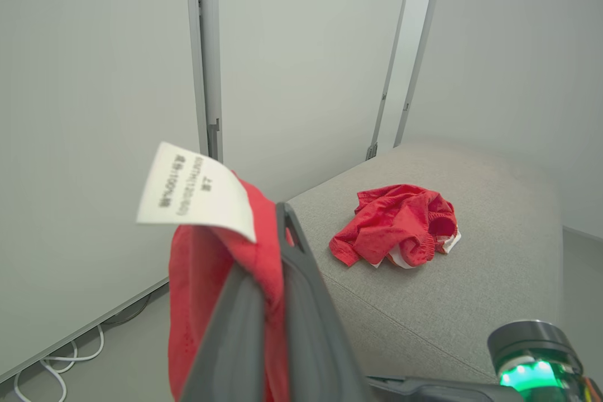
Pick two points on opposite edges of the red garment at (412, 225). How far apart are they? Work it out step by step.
Real span ≈ 19.2 cm
Endpoints: (347, 225), (456, 225)
Span in pixels = 456 − 347 = 109 px
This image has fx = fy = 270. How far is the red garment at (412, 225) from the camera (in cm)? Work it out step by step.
Distance = focal length × real span ÷ span in pixels = 270 × 19.2 ÷ 109 = 47.6 cm
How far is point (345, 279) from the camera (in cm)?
45.3
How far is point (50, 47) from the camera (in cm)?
41.9
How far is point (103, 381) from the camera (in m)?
0.590
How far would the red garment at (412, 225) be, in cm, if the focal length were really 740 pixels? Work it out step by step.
Distance = focal length × real span ÷ span in pixels = 740 × 19.2 ÷ 109 = 130.3 cm
